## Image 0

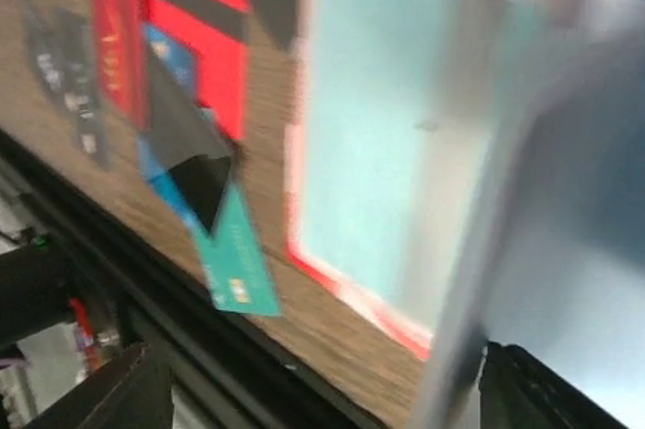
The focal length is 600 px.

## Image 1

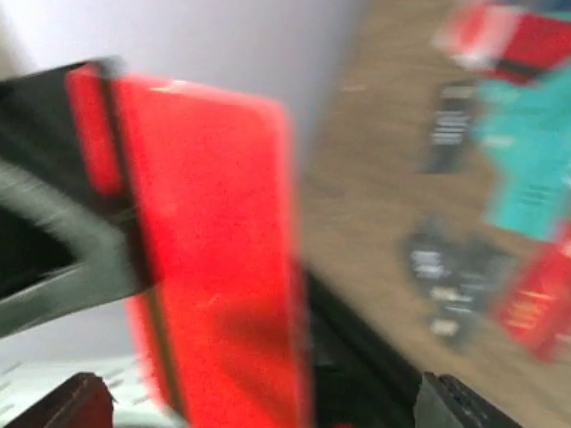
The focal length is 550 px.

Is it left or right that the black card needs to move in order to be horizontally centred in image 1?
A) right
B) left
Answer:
B
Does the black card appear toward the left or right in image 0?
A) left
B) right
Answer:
A
